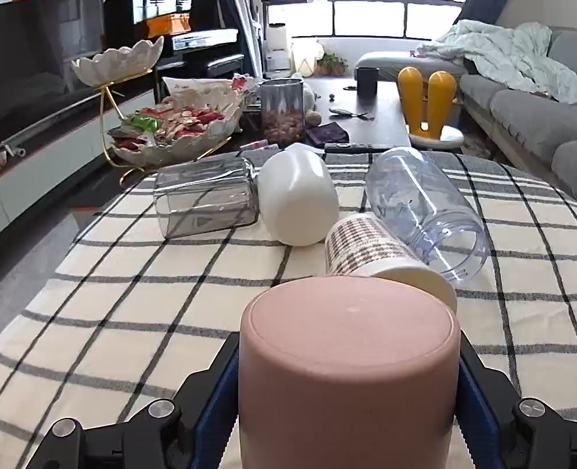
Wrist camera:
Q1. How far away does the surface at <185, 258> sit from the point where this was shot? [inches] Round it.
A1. Roughly 12 inches.

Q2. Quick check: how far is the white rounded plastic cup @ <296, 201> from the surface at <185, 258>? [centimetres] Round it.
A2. Close to 11 centimetres.

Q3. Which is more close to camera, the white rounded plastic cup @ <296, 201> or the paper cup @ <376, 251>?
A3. The paper cup sits closer.

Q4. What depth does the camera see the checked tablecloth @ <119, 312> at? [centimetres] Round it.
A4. Its depth is about 26 centimetres.

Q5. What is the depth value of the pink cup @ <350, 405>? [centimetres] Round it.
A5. Its depth is about 7 centimetres.

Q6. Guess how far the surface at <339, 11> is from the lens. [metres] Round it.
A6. The camera is 4.02 metres from the surface at <339, 11>.

